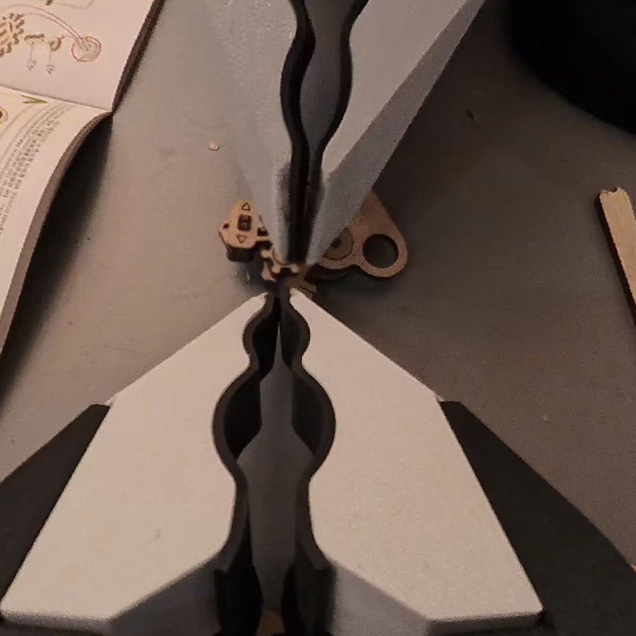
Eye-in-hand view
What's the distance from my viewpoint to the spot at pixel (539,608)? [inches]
2.6 inches
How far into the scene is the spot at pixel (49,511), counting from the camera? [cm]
7.4 centimetres
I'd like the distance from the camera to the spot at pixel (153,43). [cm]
19.8 centimetres
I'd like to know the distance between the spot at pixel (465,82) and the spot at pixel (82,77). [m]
0.126 metres
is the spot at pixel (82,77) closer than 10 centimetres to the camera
nope
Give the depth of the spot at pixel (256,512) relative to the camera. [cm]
14.5 centimetres
